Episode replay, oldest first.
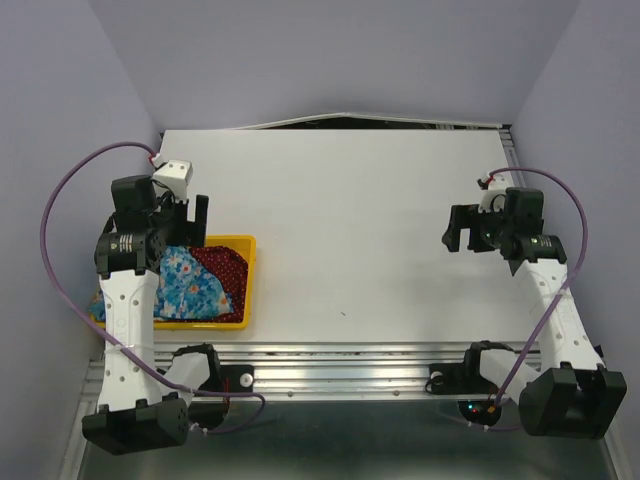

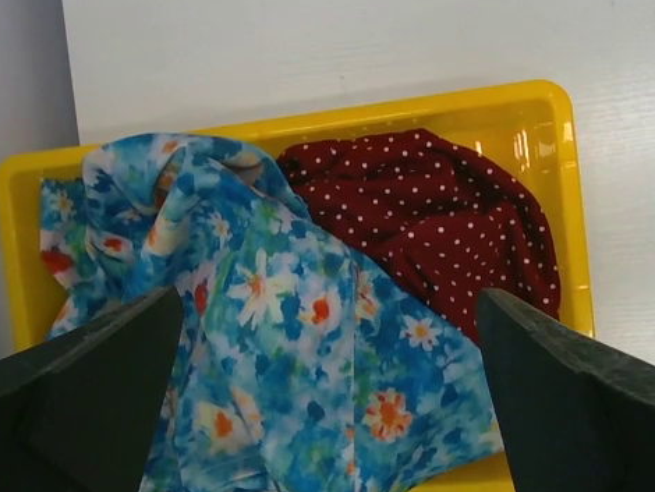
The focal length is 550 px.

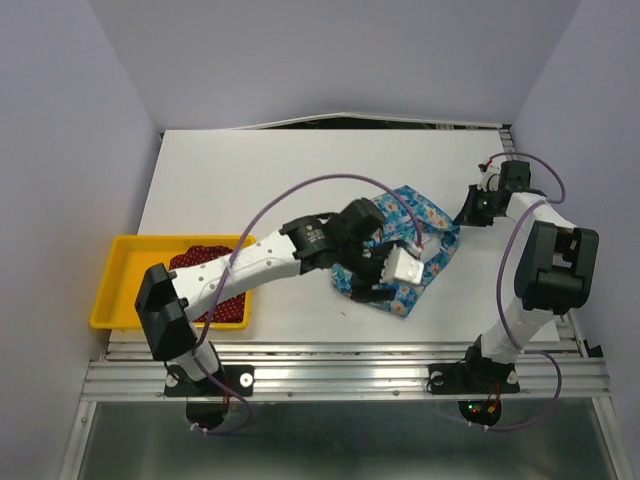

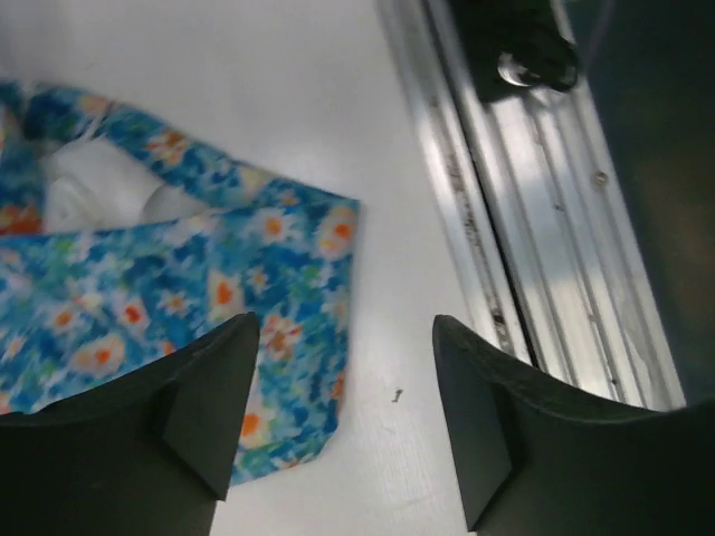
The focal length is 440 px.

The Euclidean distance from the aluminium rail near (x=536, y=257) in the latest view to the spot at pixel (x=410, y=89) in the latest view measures 0.161m.
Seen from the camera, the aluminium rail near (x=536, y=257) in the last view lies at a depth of 0.330m.
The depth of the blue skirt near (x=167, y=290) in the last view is 0.303m.
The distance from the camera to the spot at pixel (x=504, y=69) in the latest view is 0.326m.
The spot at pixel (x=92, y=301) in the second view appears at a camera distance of 0.383m.
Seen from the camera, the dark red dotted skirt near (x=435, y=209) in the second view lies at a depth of 0.344m.
